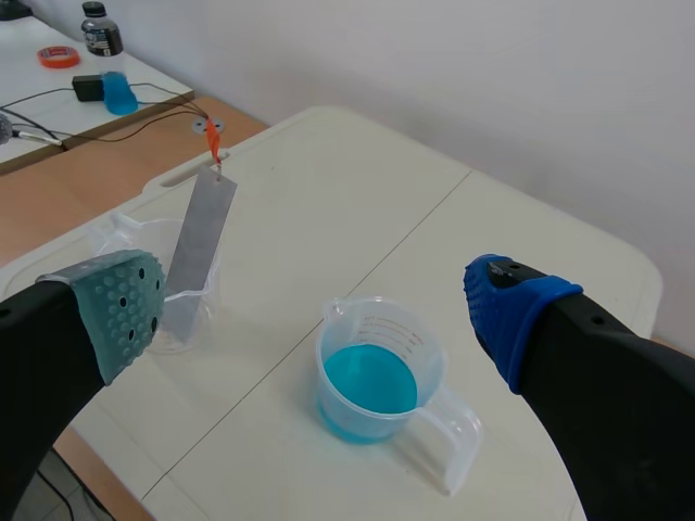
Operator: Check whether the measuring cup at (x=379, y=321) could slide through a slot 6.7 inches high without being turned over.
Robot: yes
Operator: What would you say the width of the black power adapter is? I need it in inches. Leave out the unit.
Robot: 2.4
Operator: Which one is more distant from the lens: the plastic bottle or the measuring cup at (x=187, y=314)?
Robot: plastic bottle
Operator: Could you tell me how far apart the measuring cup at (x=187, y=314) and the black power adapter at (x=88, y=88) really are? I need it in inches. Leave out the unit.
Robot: 34.8
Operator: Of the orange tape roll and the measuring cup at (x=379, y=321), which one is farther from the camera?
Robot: orange tape roll
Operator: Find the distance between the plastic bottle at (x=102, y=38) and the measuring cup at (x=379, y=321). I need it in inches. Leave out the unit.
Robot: 34.1
